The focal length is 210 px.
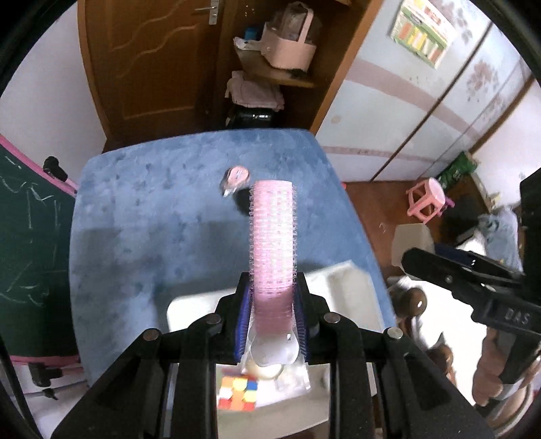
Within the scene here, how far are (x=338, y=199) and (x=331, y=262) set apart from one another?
0.515ft

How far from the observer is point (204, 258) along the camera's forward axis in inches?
13.45

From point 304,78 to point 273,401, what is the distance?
0.976 m

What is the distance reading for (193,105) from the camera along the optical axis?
1.130 meters

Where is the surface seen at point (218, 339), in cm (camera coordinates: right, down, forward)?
(-2.0, 4.4, 7.0)

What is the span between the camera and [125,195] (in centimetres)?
35.0

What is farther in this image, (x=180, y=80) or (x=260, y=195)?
(x=180, y=80)

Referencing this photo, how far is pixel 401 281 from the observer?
2.047ft

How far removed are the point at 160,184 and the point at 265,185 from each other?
1.198 feet

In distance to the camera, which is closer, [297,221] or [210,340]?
[210,340]

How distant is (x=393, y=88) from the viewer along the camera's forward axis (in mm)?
660

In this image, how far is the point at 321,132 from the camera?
88.1 centimetres

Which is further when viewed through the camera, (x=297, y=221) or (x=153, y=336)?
(x=297, y=221)

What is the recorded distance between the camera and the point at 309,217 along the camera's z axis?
42.3 centimetres

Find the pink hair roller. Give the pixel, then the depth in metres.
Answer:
(273, 236), 0.099 metres

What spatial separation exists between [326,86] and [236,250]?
68.4 centimetres

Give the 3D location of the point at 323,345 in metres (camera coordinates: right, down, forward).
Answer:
(0.019, 0.044, 0.066)

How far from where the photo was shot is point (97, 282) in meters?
0.269
